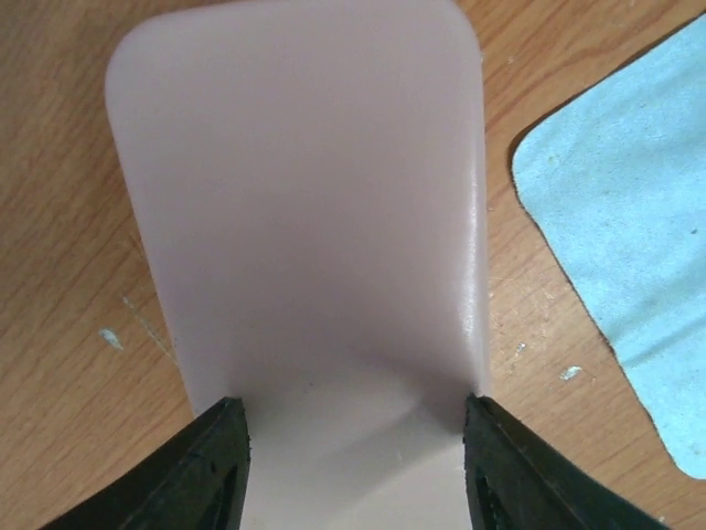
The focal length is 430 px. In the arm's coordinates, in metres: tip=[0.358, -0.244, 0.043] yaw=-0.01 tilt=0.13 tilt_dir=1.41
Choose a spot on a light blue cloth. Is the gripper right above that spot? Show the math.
Light blue cloth: pixel (609, 171)
Spot straight below the gripper: (354, 406)
Gap right in the picture ≈ 0.064 m
Gap up in the picture ≈ 0.052 m
Picture right, in the arm's axes = (cos(yaw), sin(yaw)) = (cos(-0.01), sin(-0.01)) = (1.000, -0.010)
Picture up, in the arm's axes = (-sin(yaw), cos(yaw)) = (0.010, 1.000)
Move = gap right × picture right + gap up × picture up = 0.064 × (1.000, -0.010) + 0.052 × (0.010, 1.000) = (0.065, 0.051) m
Goal = tip + move = (0.358, -0.244) + (0.065, 0.051) = (0.423, -0.193) m
Distance to move = √(0.065² + 0.051²) = 0.083 m
Lined up (within 0.02 m)? 0.083 ≥ 0.02, so no
